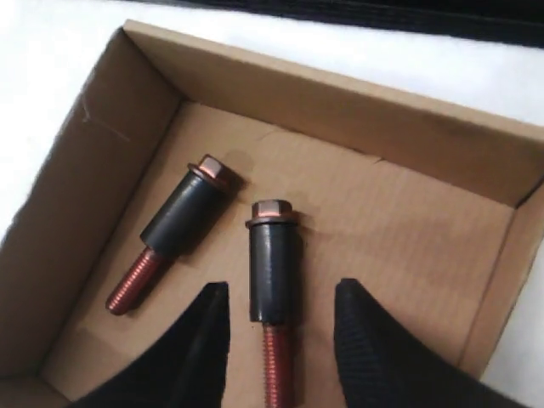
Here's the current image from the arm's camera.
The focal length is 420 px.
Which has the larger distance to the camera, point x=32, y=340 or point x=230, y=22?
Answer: point x=230, y=22
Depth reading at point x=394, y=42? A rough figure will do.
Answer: about 7 inches
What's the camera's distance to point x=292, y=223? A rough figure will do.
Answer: about 6 inches
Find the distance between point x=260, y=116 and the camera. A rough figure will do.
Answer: about 7 inches
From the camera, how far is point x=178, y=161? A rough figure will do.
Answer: about 8 inches
